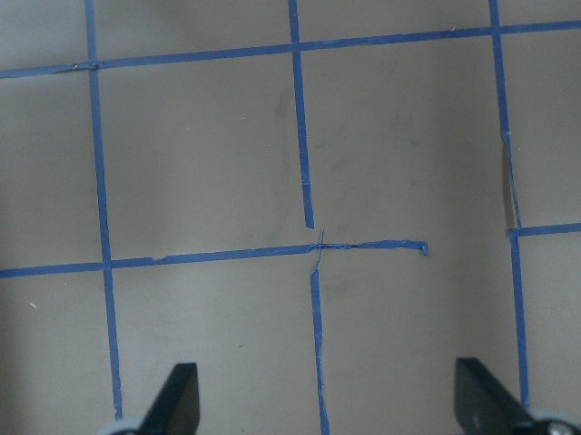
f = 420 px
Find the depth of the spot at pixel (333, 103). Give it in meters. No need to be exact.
Roughly 0.50 meters from the viewpoint.

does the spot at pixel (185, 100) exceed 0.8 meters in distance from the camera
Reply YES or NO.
NO.

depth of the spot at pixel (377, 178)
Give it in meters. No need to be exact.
The camera is 0.50 meters from the spot at pixel (377, 178).

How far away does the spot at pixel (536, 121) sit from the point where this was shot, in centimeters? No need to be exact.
It's roughly 49 centimeters from the lens.

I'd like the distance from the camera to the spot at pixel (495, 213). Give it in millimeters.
499 millimeters from the camera.

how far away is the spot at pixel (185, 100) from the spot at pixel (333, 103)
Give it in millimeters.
About 175 millimeters, straight-line.

